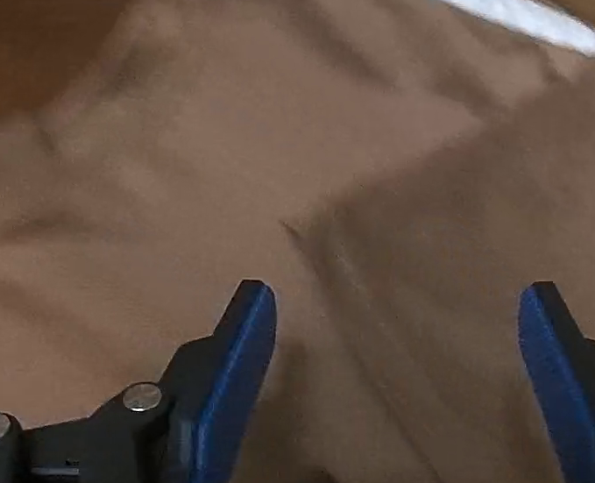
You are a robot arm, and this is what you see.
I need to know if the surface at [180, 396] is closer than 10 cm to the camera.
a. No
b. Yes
b

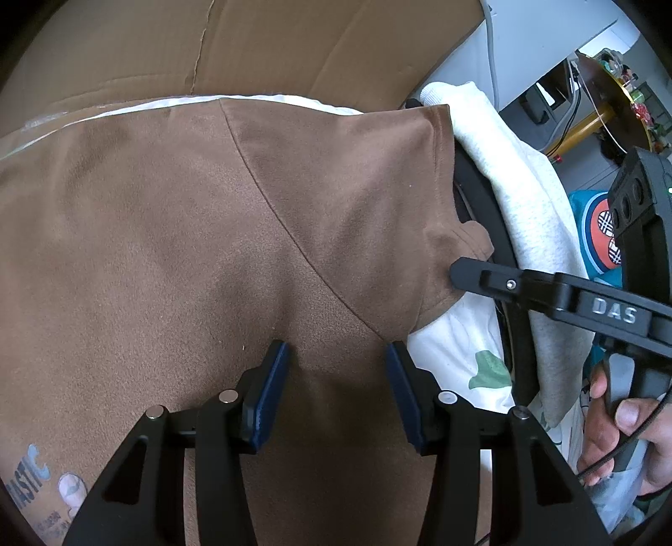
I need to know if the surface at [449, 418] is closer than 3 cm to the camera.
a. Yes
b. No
b

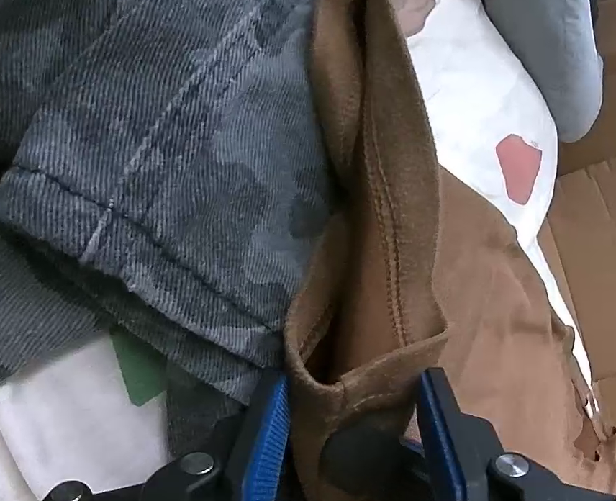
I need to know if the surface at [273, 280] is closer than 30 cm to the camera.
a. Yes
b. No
a

